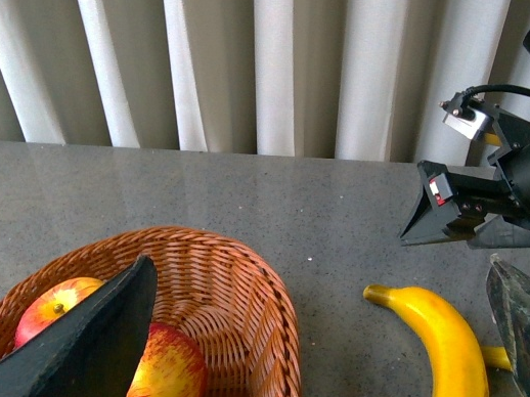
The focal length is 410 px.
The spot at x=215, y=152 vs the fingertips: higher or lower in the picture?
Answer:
higher
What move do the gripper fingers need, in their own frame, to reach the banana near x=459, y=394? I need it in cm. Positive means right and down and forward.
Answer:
[12.2, 21.2, 10.3]
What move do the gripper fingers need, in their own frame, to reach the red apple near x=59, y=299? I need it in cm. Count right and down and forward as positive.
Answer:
[-17.9, 16.3, 14.9]
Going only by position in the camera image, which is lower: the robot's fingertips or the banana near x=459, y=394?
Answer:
the banana near x=459, y=394
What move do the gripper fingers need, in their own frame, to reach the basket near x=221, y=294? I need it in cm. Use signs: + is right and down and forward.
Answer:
[-6.5, 21.2, 20.4]
